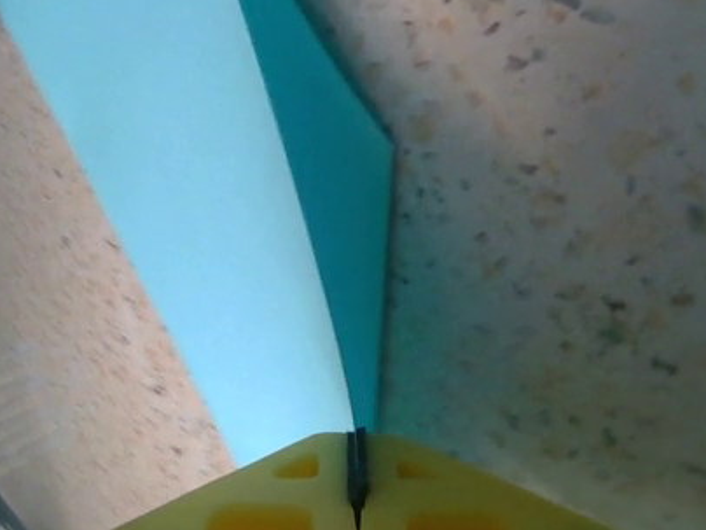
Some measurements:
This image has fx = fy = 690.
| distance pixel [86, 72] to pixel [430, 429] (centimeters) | 11.4 |
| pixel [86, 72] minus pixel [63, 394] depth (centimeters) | -13.9 |
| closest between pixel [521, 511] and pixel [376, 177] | pixel [521, 511] |
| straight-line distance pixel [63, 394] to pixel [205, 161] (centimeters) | 20.5 |
